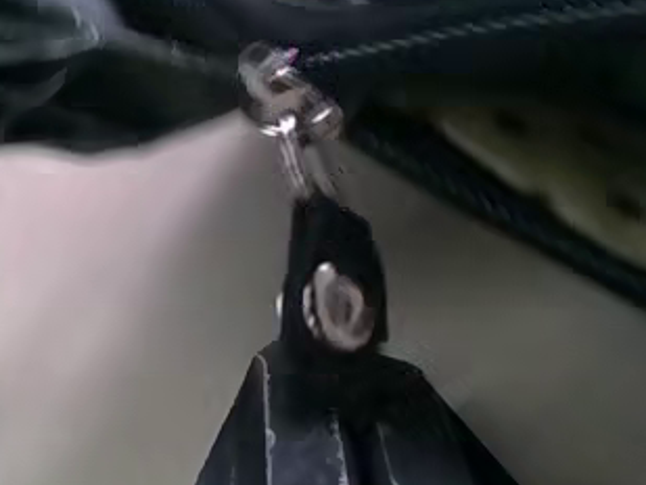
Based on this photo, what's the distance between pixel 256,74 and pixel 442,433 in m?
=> 0.039 m.
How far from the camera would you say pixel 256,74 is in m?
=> 0.082 m.
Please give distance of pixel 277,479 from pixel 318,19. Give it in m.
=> 0.044 m.
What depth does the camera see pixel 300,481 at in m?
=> 0.065 m.
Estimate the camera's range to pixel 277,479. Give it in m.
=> 0.065 m.
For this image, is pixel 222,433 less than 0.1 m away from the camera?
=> Yes.
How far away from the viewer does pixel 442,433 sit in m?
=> 0.072 m.
